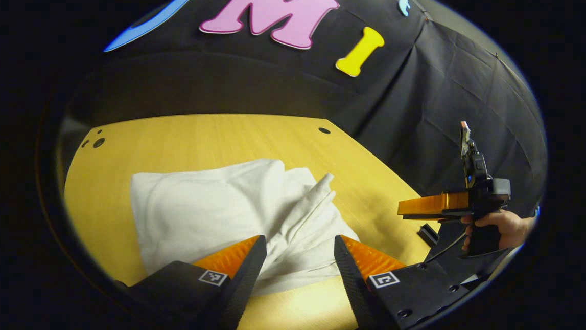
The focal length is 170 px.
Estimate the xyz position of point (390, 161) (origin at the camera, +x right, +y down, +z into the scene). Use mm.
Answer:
(543, -23, 802)

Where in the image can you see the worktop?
[190,136]

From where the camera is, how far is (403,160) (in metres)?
0.750

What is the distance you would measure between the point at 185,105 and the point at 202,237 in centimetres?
40.3

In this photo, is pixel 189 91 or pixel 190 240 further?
pixel 189 91

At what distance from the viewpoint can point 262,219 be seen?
23.9 cm

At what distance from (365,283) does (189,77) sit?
0.498m

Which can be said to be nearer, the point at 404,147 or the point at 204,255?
the point at 204,255

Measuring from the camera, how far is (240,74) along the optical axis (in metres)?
0.367

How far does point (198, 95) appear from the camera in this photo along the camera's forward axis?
1.194ft

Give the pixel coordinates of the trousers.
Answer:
(221, 216)

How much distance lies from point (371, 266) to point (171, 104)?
1.786 ft

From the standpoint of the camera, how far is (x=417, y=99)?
23.38 inches

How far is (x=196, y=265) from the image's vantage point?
7.7 centimetres

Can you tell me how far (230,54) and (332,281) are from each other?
0.572m

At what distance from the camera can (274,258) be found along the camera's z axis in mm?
187

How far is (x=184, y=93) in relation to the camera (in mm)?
329

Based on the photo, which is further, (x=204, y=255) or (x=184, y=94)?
(x=184, y=94)

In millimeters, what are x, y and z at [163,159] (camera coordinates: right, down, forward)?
(-285, -13, 277)
